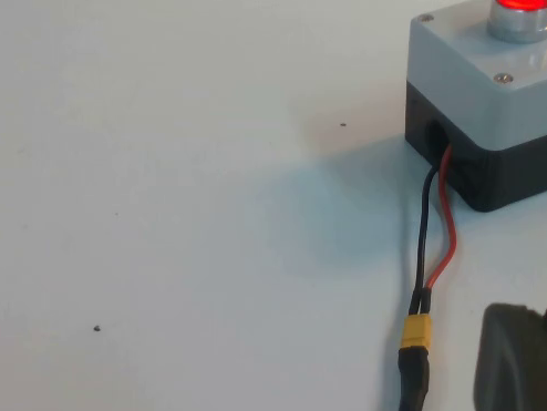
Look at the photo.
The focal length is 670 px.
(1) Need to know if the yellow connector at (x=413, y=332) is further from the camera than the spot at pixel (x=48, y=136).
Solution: no
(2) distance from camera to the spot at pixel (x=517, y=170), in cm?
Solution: 29.0 centimeters
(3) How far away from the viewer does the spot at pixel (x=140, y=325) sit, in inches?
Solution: 11.2 inches
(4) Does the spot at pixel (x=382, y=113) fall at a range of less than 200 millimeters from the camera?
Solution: no
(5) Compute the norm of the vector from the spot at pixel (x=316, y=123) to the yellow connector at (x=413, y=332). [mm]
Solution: 154 millimeters
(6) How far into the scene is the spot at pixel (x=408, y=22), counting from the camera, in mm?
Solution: 440 millimeters
